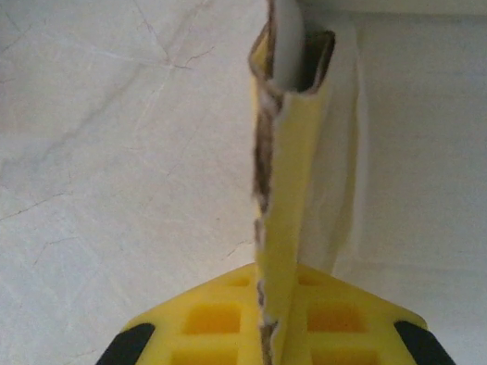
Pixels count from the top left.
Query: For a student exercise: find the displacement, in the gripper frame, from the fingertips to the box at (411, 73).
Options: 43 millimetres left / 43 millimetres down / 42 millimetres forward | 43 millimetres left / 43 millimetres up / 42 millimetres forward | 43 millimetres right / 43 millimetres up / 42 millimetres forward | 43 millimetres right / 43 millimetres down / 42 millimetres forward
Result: 43 millimetres right / 43 millimetres up / 42 millimetres forward
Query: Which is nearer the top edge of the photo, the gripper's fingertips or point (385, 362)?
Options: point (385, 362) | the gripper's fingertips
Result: the gripper's fingertips
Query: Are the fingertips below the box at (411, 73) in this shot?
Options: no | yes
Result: yes
